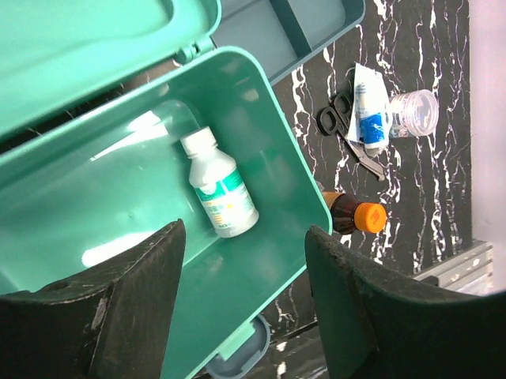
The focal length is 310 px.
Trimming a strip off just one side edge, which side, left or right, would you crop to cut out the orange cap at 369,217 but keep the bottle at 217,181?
Right.
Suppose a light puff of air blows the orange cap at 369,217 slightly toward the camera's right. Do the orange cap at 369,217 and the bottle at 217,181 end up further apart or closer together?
Further apart.
